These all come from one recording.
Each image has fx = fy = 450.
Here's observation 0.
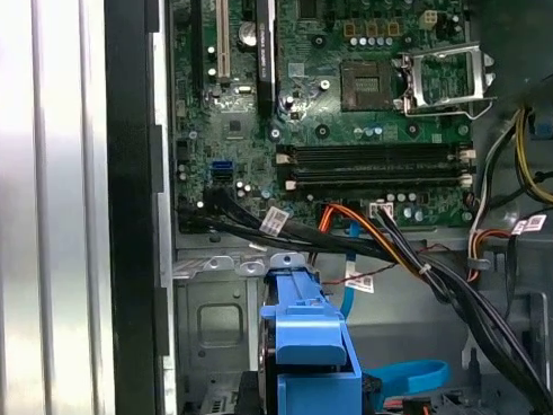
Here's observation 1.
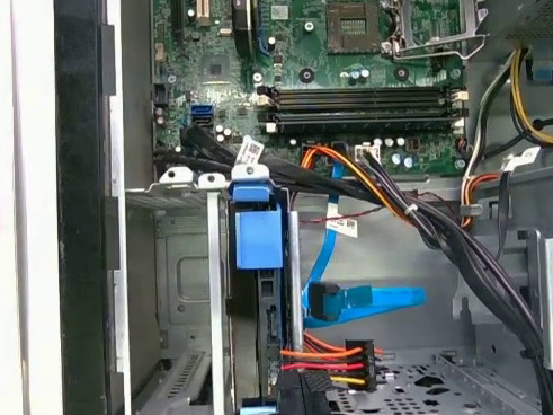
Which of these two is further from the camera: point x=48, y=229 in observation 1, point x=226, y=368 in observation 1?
point x=48, y=229 in observation 1
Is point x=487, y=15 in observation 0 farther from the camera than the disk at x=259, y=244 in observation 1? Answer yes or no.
Yes
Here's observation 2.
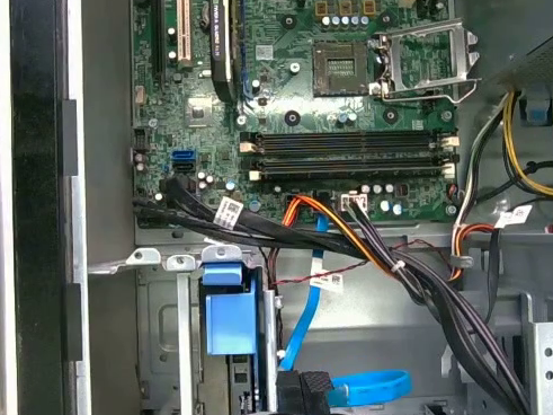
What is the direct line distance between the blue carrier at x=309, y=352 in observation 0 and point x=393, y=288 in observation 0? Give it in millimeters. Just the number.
295
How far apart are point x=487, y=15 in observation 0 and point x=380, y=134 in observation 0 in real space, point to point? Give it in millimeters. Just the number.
127
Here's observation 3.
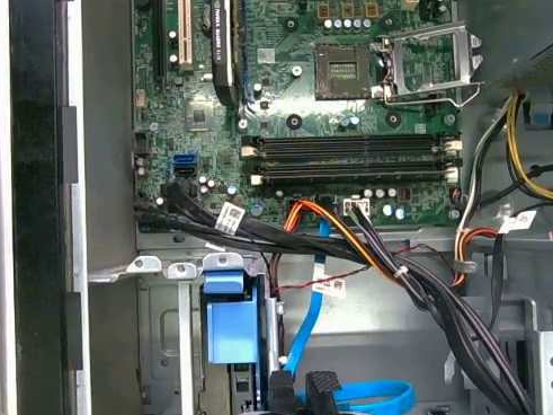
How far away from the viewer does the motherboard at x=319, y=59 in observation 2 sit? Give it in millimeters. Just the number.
347
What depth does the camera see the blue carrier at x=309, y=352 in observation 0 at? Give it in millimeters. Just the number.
109
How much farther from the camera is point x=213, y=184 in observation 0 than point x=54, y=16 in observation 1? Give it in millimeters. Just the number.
171
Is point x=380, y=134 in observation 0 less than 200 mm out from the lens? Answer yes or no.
No
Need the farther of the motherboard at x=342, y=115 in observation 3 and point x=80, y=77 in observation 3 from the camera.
motherboard at x=342, y=115 in observation 3
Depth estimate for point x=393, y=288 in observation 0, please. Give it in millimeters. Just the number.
387
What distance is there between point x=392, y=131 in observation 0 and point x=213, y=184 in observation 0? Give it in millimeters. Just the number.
155
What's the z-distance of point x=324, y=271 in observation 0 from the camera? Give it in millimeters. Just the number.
376
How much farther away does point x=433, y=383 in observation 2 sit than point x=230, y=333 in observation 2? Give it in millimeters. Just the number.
157
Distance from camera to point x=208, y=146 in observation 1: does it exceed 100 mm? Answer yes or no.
Yes
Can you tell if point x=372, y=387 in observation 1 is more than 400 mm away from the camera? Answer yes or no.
No
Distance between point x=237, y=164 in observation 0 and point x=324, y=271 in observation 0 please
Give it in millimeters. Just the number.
115
